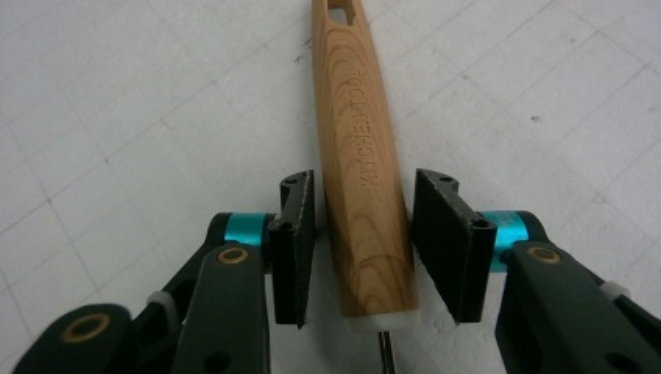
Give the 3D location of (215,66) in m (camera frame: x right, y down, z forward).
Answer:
(-0.044, -0.046, 0.129)

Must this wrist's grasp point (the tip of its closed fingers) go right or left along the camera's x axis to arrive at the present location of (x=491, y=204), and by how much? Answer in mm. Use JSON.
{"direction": "right", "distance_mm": 41}

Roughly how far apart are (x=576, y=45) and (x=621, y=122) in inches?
1.20

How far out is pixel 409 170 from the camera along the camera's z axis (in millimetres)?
110

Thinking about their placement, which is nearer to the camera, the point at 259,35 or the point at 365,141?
the point at 365,141

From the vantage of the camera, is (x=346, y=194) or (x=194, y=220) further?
(x=194, y=220)

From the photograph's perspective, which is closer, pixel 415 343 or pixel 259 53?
pixel 415 343

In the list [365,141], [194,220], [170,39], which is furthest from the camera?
[170,39]

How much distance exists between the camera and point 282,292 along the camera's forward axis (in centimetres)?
6.8

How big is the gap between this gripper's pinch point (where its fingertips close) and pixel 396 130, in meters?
0.029

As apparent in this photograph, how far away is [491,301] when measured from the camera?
93mm

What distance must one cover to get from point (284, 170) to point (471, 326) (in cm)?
7.3

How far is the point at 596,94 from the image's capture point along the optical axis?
0.110 metres

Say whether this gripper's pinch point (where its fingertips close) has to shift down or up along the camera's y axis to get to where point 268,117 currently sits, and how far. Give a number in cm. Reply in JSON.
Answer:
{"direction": "up", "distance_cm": 3.1}

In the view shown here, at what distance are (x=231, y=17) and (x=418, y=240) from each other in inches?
4.45

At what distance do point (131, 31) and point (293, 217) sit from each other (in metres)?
0.123

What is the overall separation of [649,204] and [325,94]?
101 mm

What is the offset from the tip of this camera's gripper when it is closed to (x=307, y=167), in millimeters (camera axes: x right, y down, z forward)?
(-16, -13, 1)

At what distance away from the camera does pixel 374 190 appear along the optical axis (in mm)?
87

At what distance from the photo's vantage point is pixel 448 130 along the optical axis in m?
0.112

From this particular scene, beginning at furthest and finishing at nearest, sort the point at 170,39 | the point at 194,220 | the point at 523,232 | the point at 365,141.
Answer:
the point at 170,39 → the point at 194,220 → the point at 365,141 → the point at 523,232

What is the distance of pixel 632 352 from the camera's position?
1.75 inches

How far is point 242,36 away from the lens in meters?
0.132

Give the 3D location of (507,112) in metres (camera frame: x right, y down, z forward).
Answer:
(0.059, -0.024, 0.111)

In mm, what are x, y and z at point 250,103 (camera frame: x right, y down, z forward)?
(-29, -30, 123)

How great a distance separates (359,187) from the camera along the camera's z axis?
0.088m

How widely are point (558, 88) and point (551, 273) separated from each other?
0.081 metres
